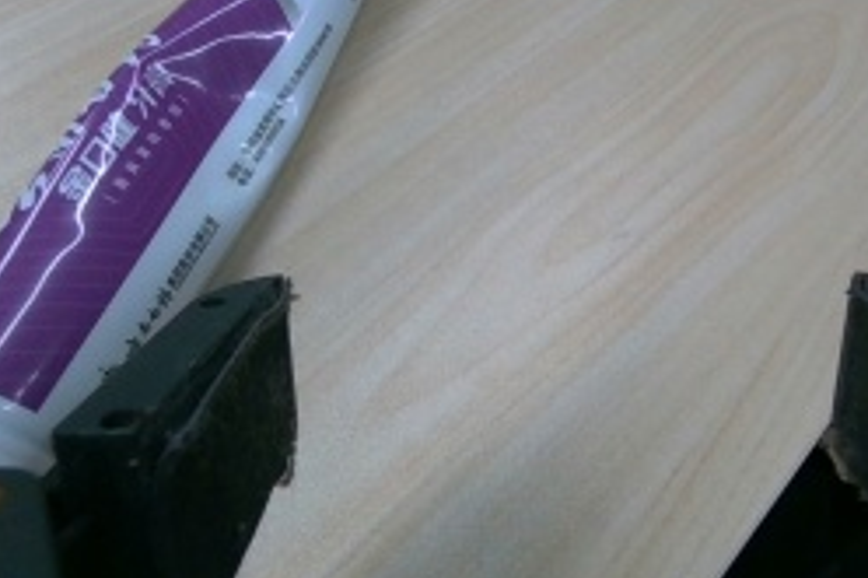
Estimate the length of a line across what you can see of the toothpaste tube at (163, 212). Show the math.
Actual size: about 3.4 cm
Edges: (64, 141), (220, 254)
Size in the image = sqrt((220 - 64)^2 + (254 - 141)^2) = 193 px
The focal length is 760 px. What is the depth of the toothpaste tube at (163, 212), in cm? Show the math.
Distance = focal length * actual size / size in the image = 760 * 3.4 / 193 = 13.4 cm
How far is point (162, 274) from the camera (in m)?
0.14
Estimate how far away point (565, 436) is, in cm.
14.6
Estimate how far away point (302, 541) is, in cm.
13.1
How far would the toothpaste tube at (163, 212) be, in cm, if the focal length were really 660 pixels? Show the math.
Distance = focal length * actual size / size in the image = 660 * 3.4 / 193 = 11.6 cm
